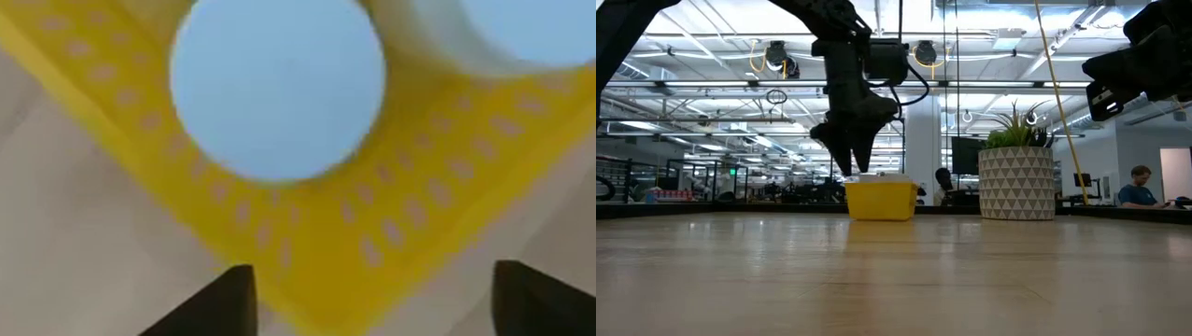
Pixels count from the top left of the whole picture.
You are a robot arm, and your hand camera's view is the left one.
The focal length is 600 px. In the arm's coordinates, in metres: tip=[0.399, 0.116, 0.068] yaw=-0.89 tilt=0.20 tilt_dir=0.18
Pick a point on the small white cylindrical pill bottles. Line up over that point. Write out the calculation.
Small white cylindrical pill bottles: pixel (277, 75)
Spot straight below the gripper: (342, 230)
Offset right in the image ≈ -0.017 m
Offset up in the image ≈ 0.037 m
Image right, in the arm's axes = (cos(yaw), sin(yaw)) = (cos(-0.89), sin(-0.89)) = (0.629, -0.777)
Image up, in the arm's axes = (-sin(yaw), cos(yaw)) = (0.777, 0.629)
Move = offset right × image right + offset up × image up = -0.017 × (0.629, -0.777) + 0.037 × (0.777, 0.629) = (0.018, 0.036) m
New position = tip + move = (0.399, 0.116) + (0.018, 0.036) = (0.417, 0.152) m
Distance to move = √(0.018² + 0.036²) = 0.040 m
Lined up before moving (within 0.02 m)? 0.040 ≥ 0.02, so no
